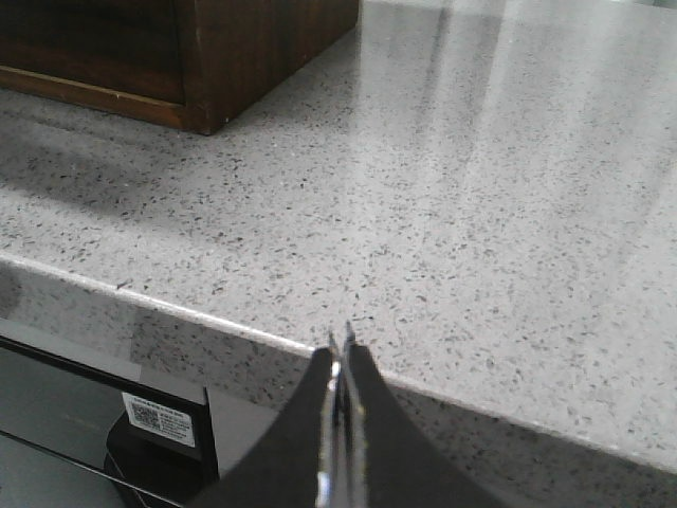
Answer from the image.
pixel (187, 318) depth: 19.0 centimetres
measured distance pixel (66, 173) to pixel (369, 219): 15.0 centimetres
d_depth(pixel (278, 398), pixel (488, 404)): 3.3 centimetres
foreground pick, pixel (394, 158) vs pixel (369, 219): pixel (369, 219)
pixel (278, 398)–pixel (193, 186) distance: 11.4 centimetres
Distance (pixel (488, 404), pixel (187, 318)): 10.8 centimetres
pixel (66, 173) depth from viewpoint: 25.5 centimetres
